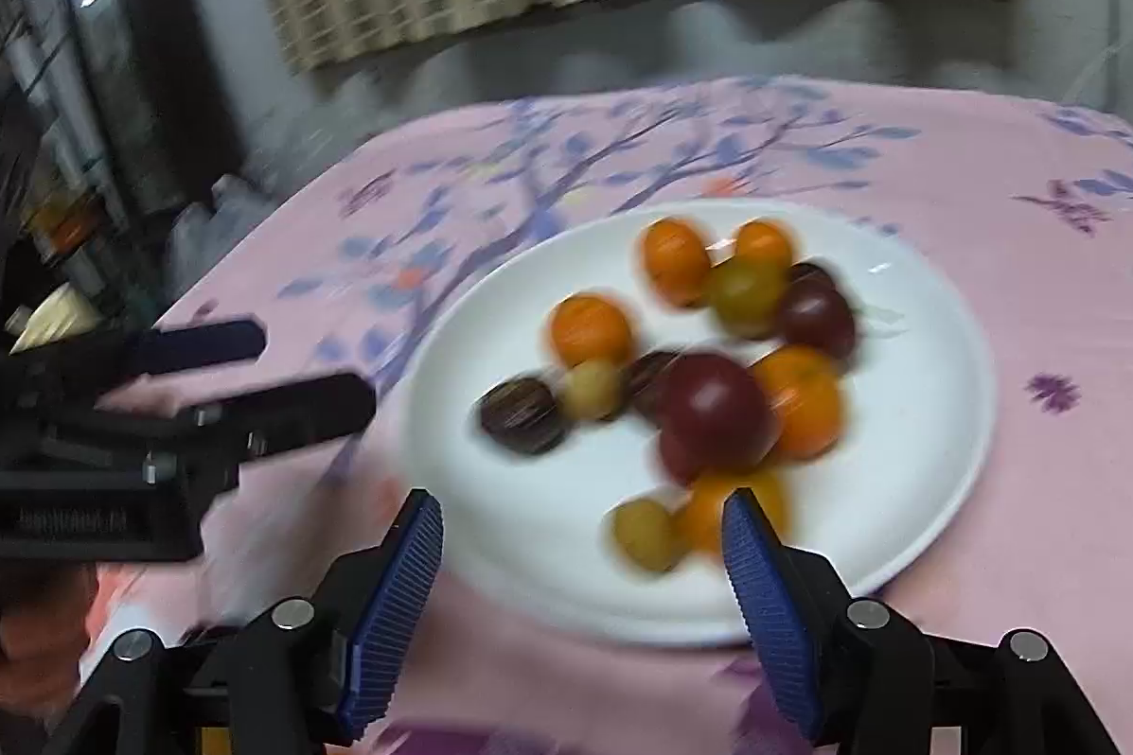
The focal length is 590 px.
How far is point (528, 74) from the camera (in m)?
1.04
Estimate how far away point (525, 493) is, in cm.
23.4
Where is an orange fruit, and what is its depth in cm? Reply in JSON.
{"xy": [798, 377], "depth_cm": 20.6}
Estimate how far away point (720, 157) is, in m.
0.42
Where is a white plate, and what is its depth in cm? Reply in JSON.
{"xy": [524, 530], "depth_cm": 22.0}
